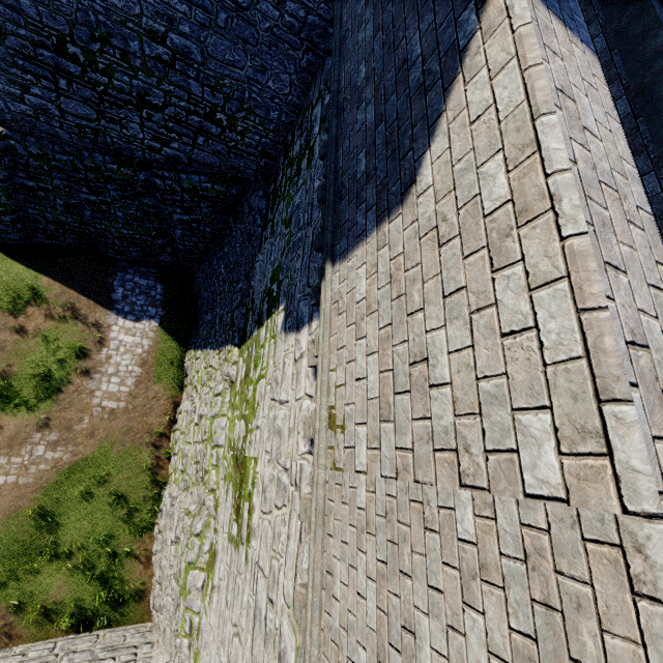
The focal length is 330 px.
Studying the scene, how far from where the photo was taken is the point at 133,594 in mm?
12078

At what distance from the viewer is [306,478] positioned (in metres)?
4.71

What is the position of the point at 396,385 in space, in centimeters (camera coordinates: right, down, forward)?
(49, 41, 248)

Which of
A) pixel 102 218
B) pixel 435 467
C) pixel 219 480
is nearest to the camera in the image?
pixel 435 467

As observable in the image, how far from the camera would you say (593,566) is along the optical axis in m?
1.25

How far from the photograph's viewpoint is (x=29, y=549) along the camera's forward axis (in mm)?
11266

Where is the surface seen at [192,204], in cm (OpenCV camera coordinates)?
(-518, -472, 1232)

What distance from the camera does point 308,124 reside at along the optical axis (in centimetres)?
820

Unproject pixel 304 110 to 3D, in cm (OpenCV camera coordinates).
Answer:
(-73, -592, 887)

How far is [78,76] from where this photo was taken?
8.70 meters

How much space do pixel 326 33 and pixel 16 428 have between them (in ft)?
52.5

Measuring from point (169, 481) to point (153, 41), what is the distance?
14.3 metres

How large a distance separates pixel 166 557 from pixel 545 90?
1522cm

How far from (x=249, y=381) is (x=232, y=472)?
2390 mm

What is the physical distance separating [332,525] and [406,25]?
4930 millimetres

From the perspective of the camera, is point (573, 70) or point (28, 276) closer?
point (573, 70)

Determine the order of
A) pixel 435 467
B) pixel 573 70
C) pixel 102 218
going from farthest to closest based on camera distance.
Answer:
pixel 102 218 → pixel 573 70 → pixel 435 467

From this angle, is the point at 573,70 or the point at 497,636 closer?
the point at 497,636

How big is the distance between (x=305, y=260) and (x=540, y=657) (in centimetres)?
599

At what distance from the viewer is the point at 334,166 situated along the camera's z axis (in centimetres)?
445

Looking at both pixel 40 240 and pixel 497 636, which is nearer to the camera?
pixel 497 636

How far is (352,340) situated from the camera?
10.5 feet

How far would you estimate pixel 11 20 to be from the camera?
24.9 feet
